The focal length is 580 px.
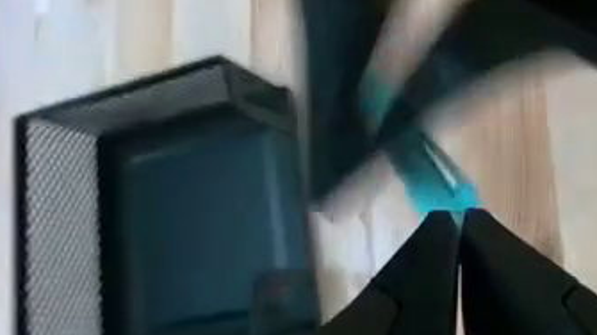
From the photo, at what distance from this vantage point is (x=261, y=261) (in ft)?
0.83

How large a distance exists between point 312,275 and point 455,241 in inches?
6.24

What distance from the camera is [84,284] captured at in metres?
0.27

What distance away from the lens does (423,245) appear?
0.286 feet

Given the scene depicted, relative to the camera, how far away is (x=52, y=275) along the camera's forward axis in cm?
25.8

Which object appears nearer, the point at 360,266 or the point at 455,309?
the point at 455,309

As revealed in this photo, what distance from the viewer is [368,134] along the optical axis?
0.384 ft

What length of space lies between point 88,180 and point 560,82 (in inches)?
8.38

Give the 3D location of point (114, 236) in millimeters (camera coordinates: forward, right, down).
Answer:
(288, -82, 31)

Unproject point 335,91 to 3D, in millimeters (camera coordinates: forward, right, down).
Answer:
(113, 8, -15)

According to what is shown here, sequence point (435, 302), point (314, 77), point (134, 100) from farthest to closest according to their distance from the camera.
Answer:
1. point (134, 100)
2. point (314, 77)
3. point (435, 302)

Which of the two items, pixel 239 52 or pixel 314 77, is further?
pixel 239 52

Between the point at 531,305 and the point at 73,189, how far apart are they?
0.25 metres

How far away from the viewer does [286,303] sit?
23.4cm

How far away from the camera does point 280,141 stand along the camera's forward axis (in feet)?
0.85

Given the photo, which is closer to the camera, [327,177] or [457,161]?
[327,177]

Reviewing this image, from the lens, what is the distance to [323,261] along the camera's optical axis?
0.24 metres

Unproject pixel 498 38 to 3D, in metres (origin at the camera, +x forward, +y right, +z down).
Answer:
(0.093, 0.034, -0.022)

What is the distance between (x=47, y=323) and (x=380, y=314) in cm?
21.7

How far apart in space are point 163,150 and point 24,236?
0.216 ft

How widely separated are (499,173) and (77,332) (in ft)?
0.61

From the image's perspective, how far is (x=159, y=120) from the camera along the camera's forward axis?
279 mm

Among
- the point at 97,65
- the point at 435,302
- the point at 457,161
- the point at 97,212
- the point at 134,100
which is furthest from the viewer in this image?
the point at 97,65
